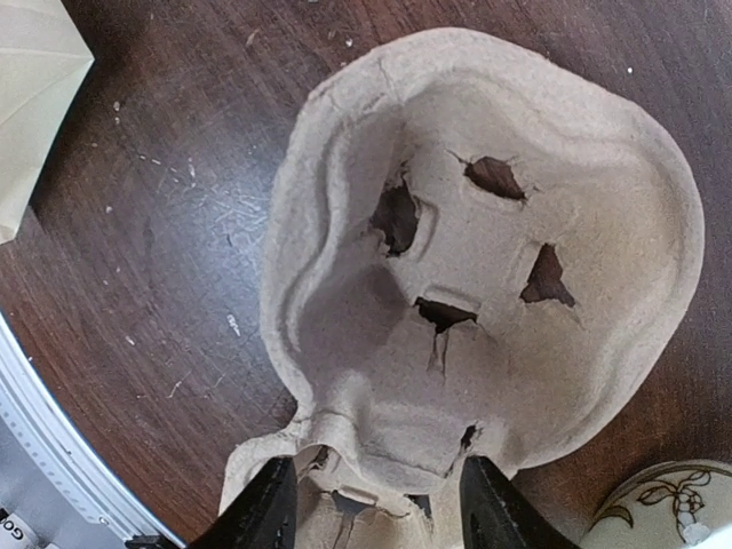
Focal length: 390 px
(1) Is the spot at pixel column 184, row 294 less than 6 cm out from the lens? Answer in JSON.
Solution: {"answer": false}
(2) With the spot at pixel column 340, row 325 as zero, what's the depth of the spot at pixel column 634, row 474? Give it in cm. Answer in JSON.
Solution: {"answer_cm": 3.0}
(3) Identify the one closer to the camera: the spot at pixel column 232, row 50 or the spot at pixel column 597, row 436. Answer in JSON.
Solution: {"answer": "spot at pixel column 232, row 50"}
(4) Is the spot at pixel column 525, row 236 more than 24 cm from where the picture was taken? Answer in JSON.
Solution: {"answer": false}
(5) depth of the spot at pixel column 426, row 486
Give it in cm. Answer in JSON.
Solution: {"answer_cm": 10.7}
